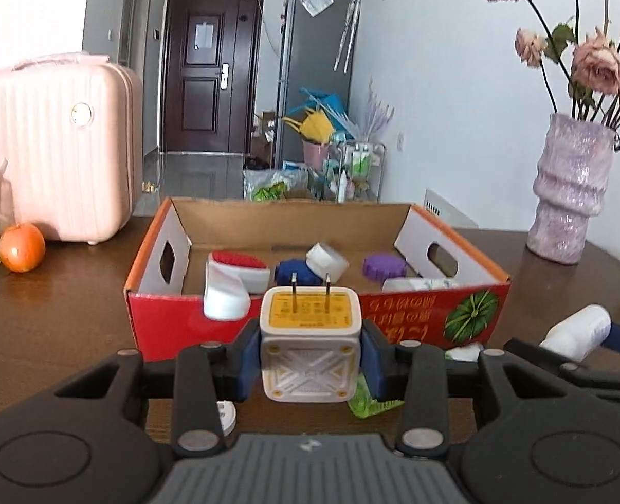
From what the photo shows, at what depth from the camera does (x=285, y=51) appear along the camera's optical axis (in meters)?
2.677

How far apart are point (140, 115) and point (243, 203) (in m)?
0.210

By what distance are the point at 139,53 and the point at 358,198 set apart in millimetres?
2897

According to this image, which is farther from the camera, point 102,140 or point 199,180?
point 199,180

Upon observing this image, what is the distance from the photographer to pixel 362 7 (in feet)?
8.005

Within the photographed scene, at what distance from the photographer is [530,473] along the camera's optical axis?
1.84 inches

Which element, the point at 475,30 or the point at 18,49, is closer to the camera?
the point at 475,30

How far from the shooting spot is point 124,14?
273.7 cm

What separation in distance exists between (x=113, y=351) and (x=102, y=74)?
30.9cm

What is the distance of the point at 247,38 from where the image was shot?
4023 mm

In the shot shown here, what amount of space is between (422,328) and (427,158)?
139.5cm

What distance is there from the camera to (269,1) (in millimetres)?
3823

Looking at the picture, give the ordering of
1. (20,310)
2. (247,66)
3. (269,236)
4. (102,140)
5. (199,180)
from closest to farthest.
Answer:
1. (20,310)
2. (102,140)
3. (269,236)
4. (199,180)
5. (247,66)

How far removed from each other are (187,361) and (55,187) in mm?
441

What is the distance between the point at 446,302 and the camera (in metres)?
0.309

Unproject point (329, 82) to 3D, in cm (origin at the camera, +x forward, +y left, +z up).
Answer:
(281.7, -15.1, 132.6)

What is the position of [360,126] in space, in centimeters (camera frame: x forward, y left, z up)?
(253.3, -34.8, 86.1)

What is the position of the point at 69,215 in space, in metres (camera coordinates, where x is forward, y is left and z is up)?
(0.425, 0.310, 0.043)

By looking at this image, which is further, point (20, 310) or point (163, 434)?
point (20, 310)

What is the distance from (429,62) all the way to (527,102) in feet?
2.388

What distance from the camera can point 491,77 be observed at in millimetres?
1071

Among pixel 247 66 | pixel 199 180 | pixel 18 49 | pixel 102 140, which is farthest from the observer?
pixel 247 66

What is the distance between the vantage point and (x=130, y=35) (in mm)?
3119
